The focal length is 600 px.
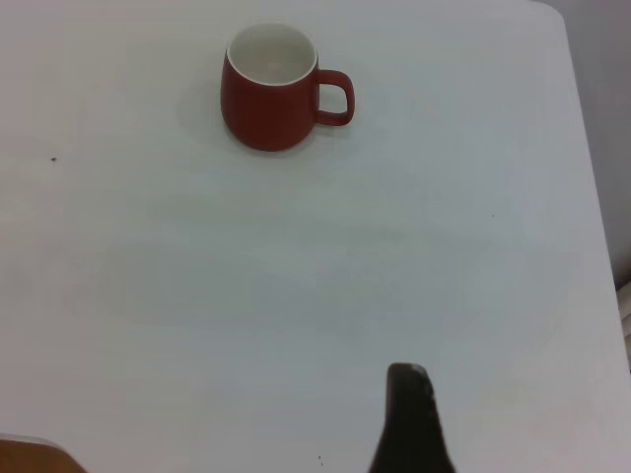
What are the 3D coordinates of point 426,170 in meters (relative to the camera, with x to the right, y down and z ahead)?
(0.112, -0.068, 0.578)

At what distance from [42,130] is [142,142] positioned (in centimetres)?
9.1

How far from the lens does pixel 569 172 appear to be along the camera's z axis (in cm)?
59.1

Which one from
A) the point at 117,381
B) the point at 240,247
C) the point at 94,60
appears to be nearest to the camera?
the point at 117,381

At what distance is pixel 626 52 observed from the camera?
78.4cm

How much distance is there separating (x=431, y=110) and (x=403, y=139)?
0.167 feet

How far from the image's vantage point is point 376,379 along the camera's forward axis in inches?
18.48

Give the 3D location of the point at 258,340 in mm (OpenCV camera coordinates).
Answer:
(-41, 79, 477)

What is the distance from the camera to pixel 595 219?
1.855 feet

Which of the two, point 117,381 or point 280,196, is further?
point 280,196

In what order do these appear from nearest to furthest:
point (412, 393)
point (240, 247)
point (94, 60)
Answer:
point (412, 393) → point (240, 247) → point (94, 60)

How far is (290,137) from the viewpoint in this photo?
22.03 inches

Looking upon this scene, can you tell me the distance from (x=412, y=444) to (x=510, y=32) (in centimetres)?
68.7

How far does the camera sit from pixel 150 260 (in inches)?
19.79

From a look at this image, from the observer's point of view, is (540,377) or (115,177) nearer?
(540,377)

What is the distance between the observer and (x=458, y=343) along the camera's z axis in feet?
1.61

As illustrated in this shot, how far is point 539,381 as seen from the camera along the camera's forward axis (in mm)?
480

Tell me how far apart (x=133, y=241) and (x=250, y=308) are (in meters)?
0.12

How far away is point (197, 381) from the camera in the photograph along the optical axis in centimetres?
45.6

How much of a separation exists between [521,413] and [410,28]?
1.415 ft

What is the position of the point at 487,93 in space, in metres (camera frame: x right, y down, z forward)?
(0.187, -0.157, 0.637)

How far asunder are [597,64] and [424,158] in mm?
382
